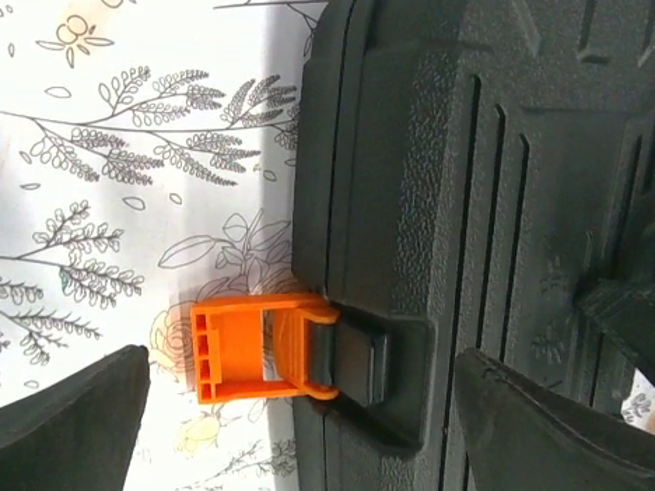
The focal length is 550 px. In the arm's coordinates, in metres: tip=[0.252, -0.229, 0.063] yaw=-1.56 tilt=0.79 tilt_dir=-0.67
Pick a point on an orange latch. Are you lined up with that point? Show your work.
Orange latch: at (227, 325)
Going straight down, the gripper lands at: (233, 315)
Gap right in the picture ≈ -0.001 m
Gap up in the picture ≈ -0.004 m
Picture right, in the arm's axes = (cos(yaw), sin(yaw)) = (cos(-1.56), sin(-1.56)) = (0.011, -1.000)
Picture up, in the arm's axes = (-sin(yaw), cos(yaw)) = (1.000, 0.011)
Move = gap right × picture right + gap up × picture up = -0.001 × (0.011, -1.000) + (-0.004) × (1.000, 0.011) = (-0.004, 0.001) m
New position = tip + move = (0.252, -0.229) + (-0.004, 0.001) = (0.248, -0.228) m
Distance to move = √((-0.004)² + 0.001²) = 0.004 m
Lined up (within 0.02 m)? 0.004 < 0.02, so yes
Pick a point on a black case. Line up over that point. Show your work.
Black case: at (497, 93)
Going straight down, the gripper lands at: (233, 315)
Gap right in the picture ≈ 0.055 m
Gap up in the picture ≈ 0.069 m
Picture right, in the arm's axes = (cos(yaw), sin(yaw)) = (cos(-1.56), sin(-1.56)) = (0.011, -1.000)
Picture up, in the arm's axes = (-sin(yaw), cos(yaw)) = (1.000, 0.011)
Move = gap right × picture right + gap up × picture up = 0.055 × (0.011, -1.000) + 0.069 × (1.000, 0.011) = (0.070, -0.054) m
New position = tip + move = (0.252, -0.229) + (0.070, -0.054) = (0.322, -0.283) m
Distance to move = √(0.070² + (-0.054)²) = 0.088 m
Lined up already (within 0.02 m)? 0.088 ≥ 0.02, so no
